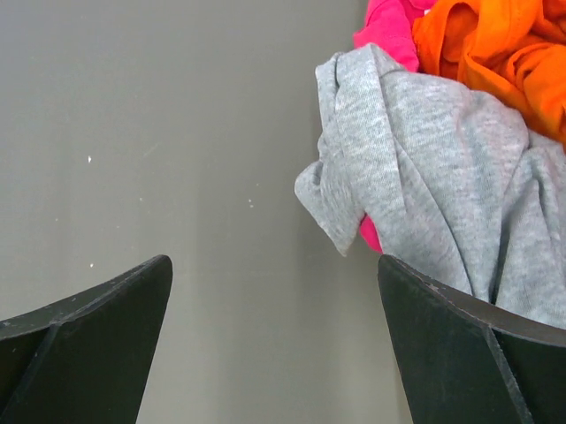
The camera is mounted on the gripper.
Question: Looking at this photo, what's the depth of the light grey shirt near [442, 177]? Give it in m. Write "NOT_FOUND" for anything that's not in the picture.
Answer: 0.156 m

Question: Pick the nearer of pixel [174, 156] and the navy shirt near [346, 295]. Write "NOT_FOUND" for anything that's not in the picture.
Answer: NOT_FOUND

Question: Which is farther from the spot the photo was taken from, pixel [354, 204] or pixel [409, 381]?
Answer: pixel [354, 204]

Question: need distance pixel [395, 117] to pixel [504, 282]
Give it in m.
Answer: 0.089 m

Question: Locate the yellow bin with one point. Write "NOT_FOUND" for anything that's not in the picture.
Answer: NOT_FOUND

